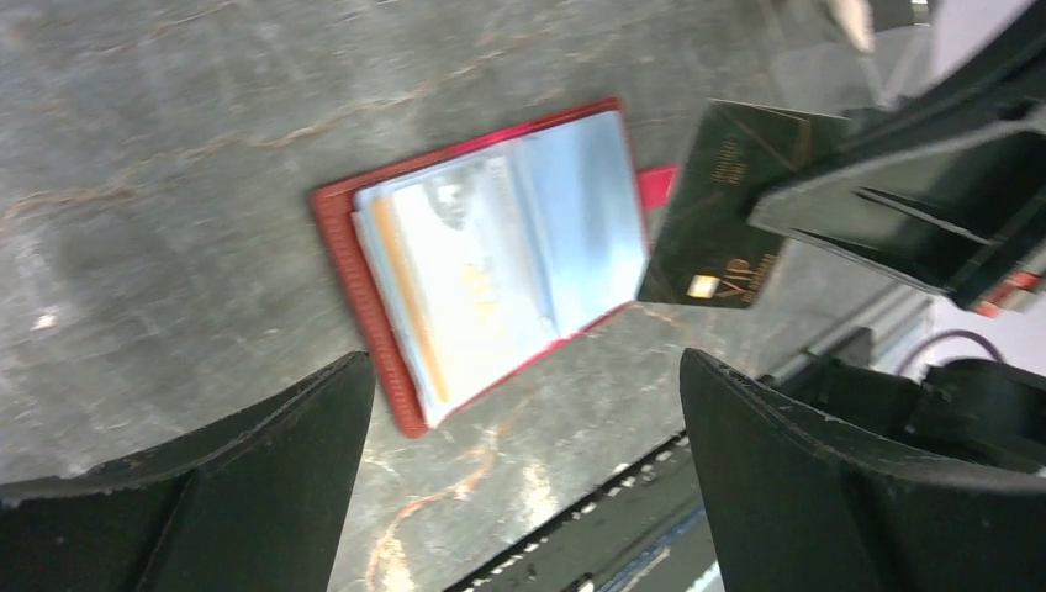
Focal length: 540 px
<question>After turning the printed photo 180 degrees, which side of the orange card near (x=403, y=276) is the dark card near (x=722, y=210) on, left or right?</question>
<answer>left</answer>
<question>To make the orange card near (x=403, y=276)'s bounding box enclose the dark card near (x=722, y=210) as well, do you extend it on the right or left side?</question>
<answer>right</answer>
